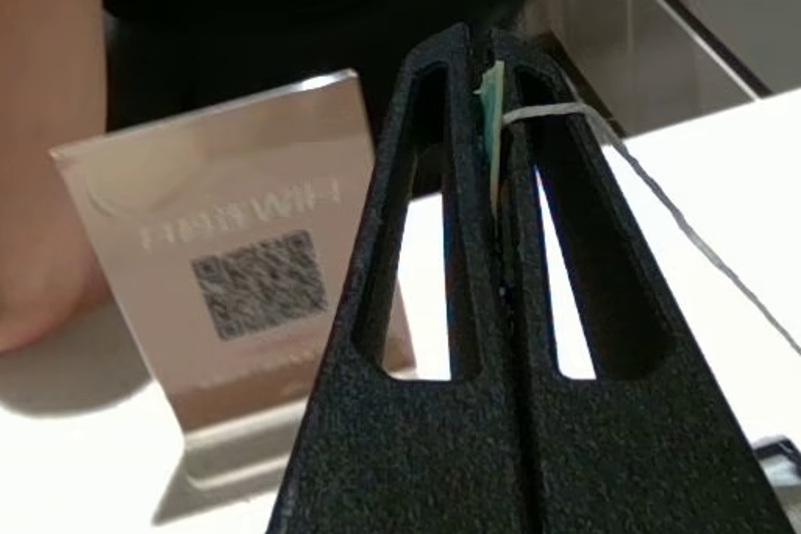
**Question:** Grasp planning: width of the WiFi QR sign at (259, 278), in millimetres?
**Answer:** 43 millimetres

